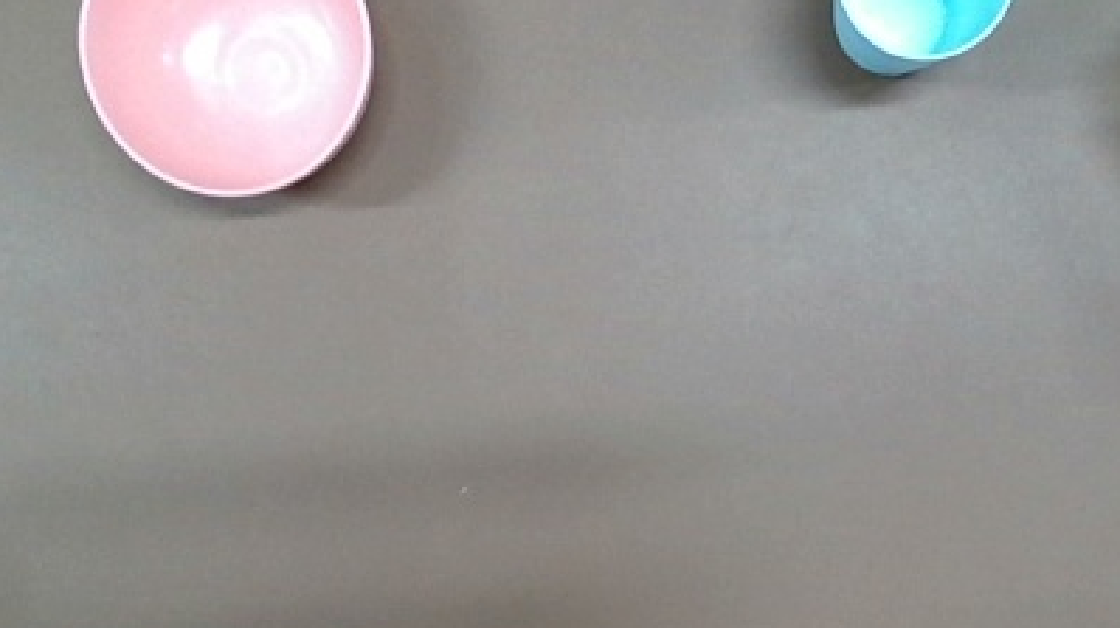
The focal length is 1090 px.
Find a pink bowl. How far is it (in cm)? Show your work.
Pixel: (223, 29)
Edge pixels: (80, 43), (370, 43)
Apparent size = 370 - 80 = 290 px
Physical size ~ 13.1 cm
Distance from the camera = focal length * physical size / apparent size = 1090 * 13.1 / 290 = 49.2 cm
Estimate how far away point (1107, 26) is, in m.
0.54
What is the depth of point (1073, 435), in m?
0.56
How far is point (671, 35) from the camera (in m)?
0.54
